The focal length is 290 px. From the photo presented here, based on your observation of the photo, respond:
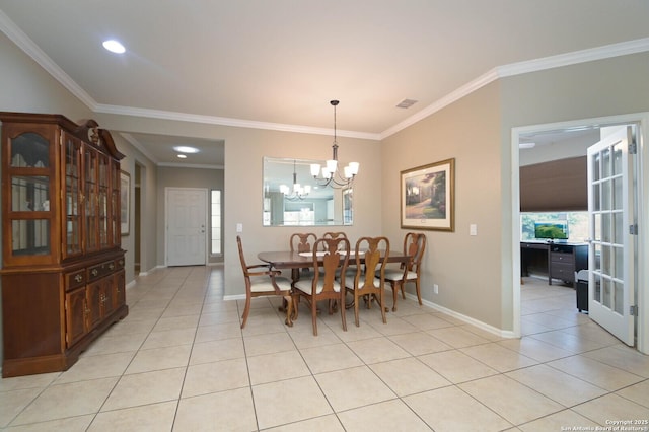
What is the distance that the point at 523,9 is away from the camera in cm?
211

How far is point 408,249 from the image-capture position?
14.3ft

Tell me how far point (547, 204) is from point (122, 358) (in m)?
7.23

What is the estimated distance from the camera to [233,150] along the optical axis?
4.43 meters

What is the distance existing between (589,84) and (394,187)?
8.45 ft

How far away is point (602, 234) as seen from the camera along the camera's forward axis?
10.5 feet

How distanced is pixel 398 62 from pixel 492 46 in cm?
81

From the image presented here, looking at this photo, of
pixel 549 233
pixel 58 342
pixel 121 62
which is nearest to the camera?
pixel 58 342

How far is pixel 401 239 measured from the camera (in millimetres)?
4605

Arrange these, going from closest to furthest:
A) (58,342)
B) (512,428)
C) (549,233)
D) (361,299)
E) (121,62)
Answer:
(512,428) → (58,342) → (121,62) → (361,299) → (549,233)

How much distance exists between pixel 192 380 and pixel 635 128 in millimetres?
4333

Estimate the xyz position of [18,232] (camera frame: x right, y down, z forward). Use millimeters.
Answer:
(-2378, 130, 2240)

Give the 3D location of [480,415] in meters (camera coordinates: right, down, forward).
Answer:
(0.95, 1.22, 1.76)

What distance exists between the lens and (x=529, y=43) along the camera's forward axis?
99.1 inches

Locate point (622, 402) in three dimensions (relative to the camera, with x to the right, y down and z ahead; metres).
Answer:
(1.94, 1.21, 1.88)

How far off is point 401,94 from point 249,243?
3.01m

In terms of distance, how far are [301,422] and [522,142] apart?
5.89 m

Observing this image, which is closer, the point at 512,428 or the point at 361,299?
the point at 512,428

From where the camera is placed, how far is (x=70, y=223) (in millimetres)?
2494

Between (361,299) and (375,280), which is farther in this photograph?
(361,299)

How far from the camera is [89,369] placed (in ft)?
7.59

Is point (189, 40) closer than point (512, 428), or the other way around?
point (512, 428)

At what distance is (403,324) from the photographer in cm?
334
